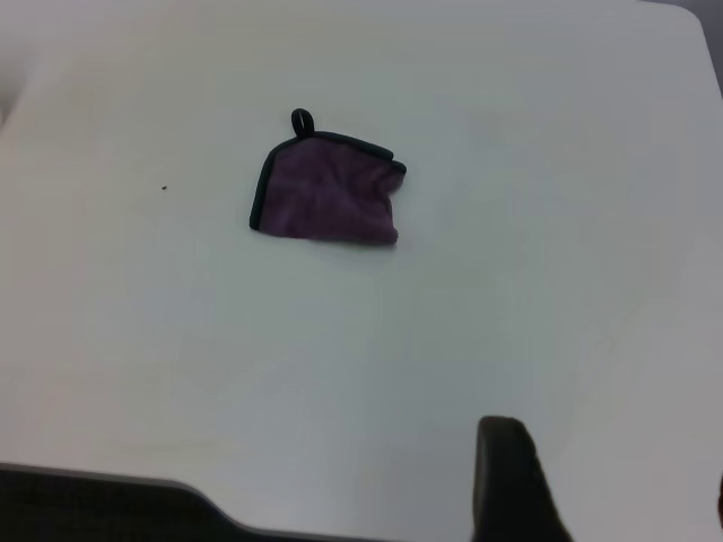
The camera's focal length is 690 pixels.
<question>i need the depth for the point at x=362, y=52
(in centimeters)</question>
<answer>roughly 68.2 cm</answer>
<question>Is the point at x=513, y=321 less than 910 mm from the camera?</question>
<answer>yes</answer>
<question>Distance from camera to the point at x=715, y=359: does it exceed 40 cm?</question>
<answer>yes</answer>
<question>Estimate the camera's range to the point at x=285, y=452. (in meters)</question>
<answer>roughly 0.465 m</answer>
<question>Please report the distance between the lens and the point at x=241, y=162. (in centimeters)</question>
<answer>roughly 59.9 cm</answer>
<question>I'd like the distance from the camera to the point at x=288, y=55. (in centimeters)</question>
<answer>roughly 67.3 cm</answer>
